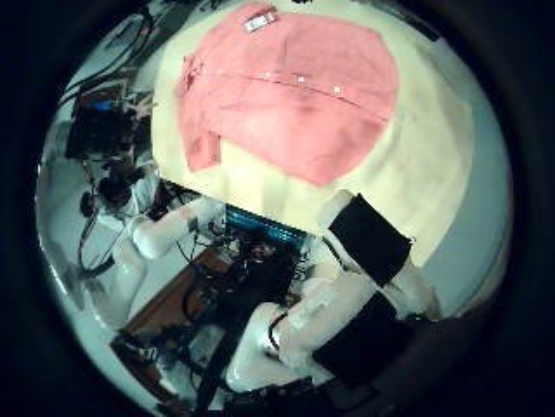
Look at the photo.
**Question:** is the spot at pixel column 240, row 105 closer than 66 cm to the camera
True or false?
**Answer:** true

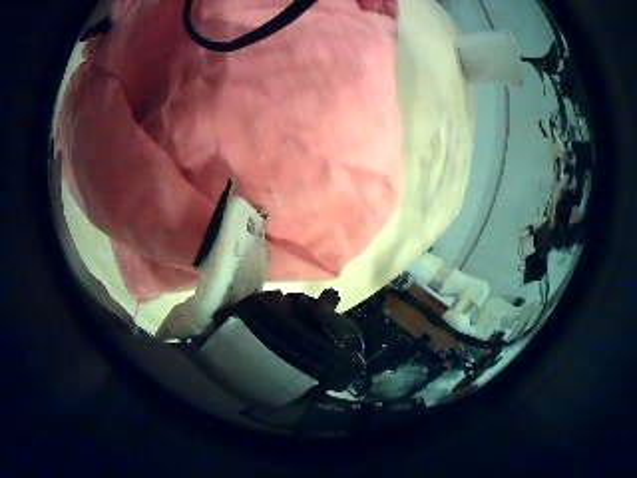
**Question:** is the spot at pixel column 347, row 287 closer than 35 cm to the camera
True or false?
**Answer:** true

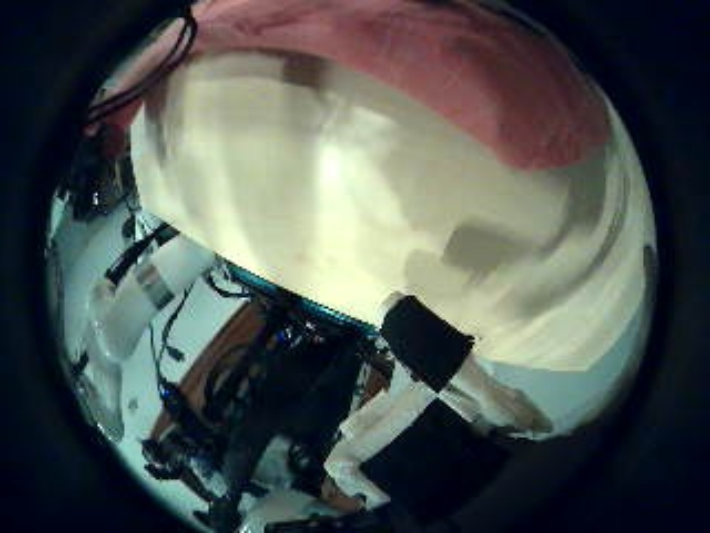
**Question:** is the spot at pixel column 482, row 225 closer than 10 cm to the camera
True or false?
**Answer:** true

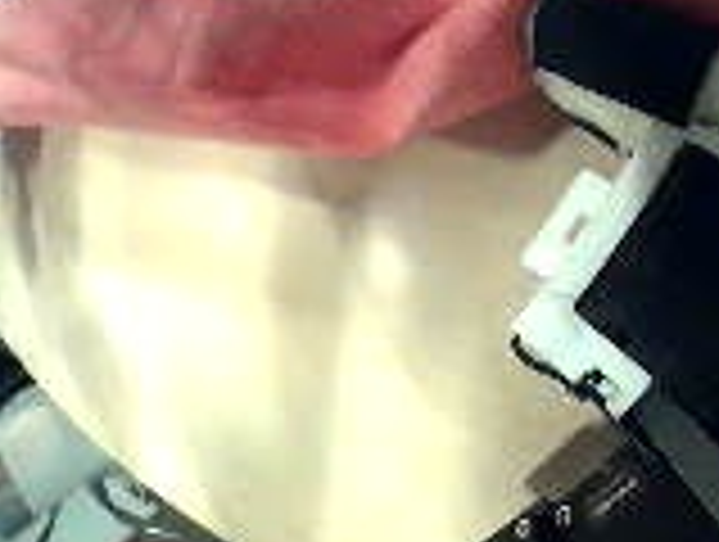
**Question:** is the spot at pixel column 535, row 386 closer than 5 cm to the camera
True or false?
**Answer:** false

